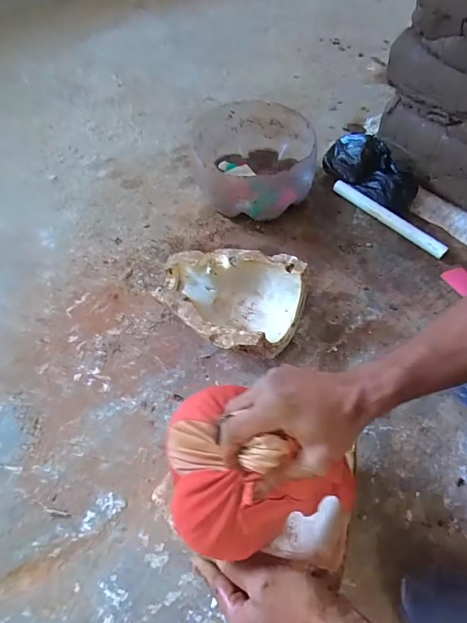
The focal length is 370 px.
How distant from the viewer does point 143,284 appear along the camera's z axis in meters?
0.707

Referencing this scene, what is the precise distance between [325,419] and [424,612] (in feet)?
0.889

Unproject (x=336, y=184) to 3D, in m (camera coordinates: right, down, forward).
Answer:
(0.224, -0.271, 0.782)

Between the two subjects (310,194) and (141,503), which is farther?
(310,194)

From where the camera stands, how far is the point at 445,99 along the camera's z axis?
622 mm

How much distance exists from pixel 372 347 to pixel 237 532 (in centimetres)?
37.4

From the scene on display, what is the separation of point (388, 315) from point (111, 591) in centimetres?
55.6

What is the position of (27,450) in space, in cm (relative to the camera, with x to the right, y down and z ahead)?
(-29.0, 19.9, 56.5)

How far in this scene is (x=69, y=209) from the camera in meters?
0.825

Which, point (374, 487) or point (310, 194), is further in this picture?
point (310, 194)

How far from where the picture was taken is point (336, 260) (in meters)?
0.690

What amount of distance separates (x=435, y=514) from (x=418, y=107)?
27.45 inches

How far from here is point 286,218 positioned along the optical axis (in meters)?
0.742

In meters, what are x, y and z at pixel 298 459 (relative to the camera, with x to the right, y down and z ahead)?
(0.057, 0.128, 0.317)

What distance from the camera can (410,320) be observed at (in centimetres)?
61.5

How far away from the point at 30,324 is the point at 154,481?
13.83 inches

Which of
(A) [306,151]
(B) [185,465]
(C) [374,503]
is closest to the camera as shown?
(B) [185,465]

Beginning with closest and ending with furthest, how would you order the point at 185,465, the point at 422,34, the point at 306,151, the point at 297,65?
1. the point at 185,465
2. the point at 422,34
3. the point at 306,151
4. the point at 297,65

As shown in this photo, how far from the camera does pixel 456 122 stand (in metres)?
0.630

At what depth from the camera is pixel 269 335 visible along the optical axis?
61.0 cm

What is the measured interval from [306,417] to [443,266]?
511 mm

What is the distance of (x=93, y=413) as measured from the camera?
585 millimetres

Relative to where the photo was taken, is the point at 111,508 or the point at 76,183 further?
the point at 76,183
